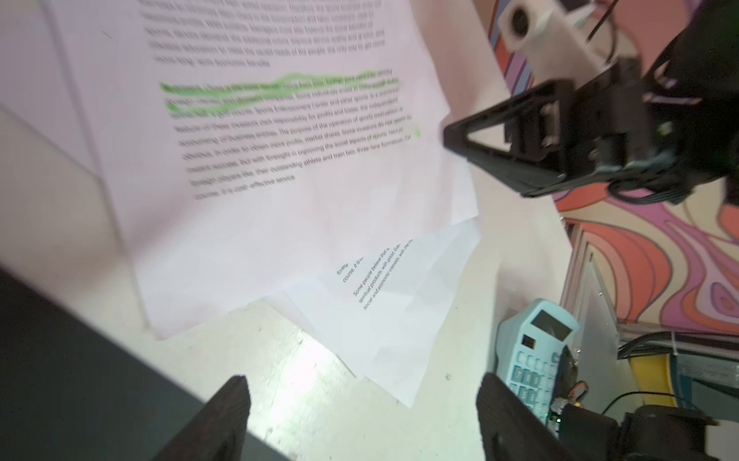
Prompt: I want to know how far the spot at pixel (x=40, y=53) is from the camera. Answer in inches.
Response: 4.4 in

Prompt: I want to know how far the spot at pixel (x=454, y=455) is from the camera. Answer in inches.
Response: 10.8 in

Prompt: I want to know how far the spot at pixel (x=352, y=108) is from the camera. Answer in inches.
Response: 8.4 in

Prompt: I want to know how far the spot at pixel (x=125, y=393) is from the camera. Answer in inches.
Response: 4.9 in

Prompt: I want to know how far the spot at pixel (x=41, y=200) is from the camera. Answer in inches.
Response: 4.4 in

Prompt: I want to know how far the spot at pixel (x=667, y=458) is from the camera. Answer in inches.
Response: 11.4 in

